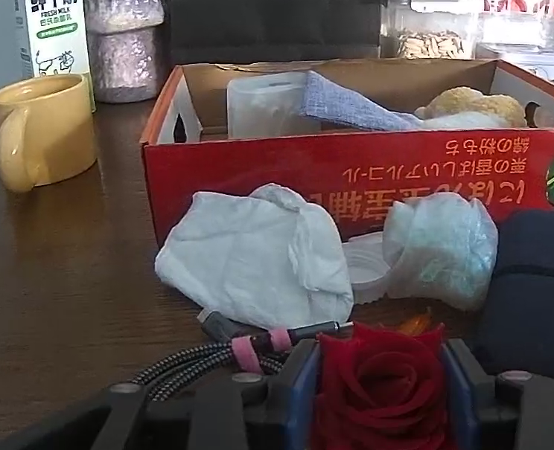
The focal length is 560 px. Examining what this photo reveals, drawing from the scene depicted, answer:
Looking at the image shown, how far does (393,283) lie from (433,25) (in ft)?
1.539

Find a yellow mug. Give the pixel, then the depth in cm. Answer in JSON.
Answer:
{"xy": [41, 141], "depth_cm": 43.5}

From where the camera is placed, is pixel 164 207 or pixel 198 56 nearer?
pixel 164 207

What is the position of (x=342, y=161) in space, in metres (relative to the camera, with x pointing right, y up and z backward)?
(0.038, 0.038, -0.324)

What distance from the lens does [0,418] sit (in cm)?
22.6

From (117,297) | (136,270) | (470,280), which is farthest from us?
(136,270)

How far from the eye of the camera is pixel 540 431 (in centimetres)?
7.4

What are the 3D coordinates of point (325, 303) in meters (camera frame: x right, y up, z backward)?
(0.023, -0.038, -0.266)

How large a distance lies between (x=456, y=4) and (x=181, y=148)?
44.6cm

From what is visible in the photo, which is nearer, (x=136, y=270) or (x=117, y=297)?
(x=117, y=297)

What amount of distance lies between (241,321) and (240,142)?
10.1 centimetres

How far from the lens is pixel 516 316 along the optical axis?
227 mm

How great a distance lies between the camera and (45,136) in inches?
17.13

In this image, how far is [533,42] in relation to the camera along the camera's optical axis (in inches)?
27.59

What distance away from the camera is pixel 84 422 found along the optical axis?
0.088 m

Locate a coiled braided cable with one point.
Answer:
[209, 367]

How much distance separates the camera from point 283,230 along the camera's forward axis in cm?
29.2

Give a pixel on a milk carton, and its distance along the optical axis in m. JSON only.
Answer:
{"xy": [53, 6], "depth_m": 0.568}

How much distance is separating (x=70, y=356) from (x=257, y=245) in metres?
0.114

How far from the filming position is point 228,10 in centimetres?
63.3
